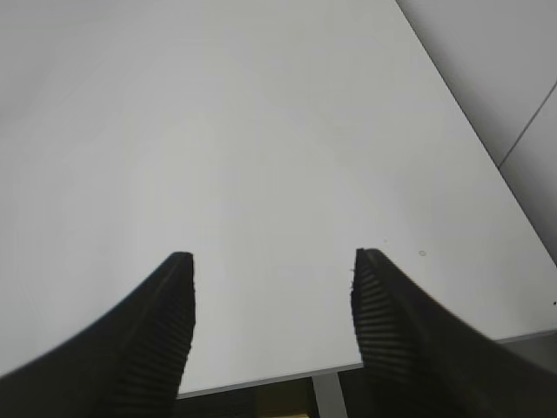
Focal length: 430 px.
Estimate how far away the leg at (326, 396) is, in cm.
39.7
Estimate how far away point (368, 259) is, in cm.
11.0
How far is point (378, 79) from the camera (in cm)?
52.3
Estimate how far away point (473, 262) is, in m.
0.385
